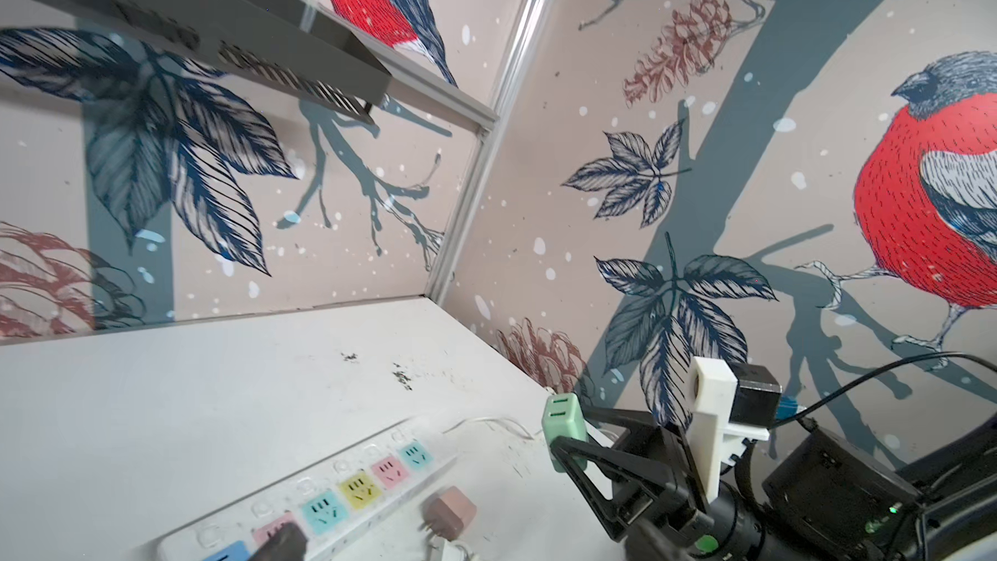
[request] Which way does the held plug seen at [564, 426] slide in the picture if it's pulled away from the strip, right or left? Return JSON.
[reply] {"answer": "right"}
[request] Which would a vertical shutter slit moving right-to-left across the frame expose first, the held plug seen at [564, 426] or the strip? Return JSON.
[reply] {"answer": "the held plug"}
